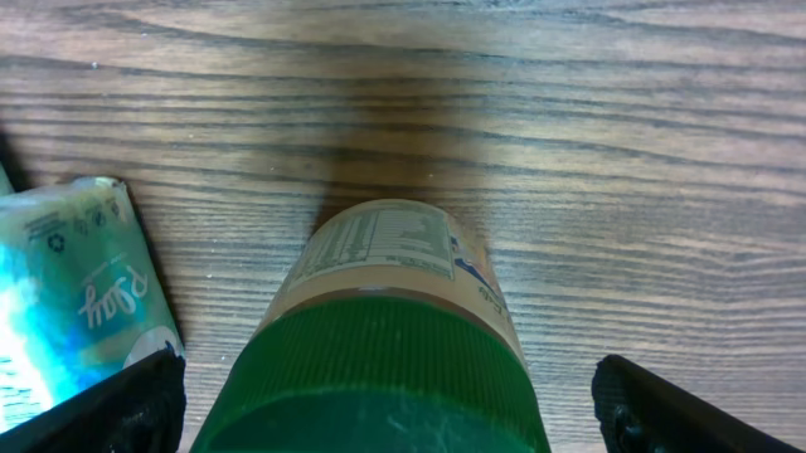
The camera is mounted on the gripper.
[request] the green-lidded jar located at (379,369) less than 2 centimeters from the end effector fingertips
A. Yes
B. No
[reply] B
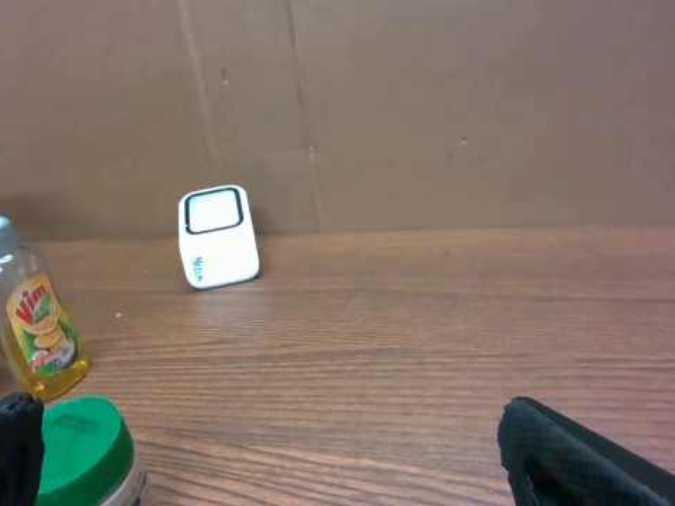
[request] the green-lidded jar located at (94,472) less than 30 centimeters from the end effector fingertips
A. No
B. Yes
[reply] B
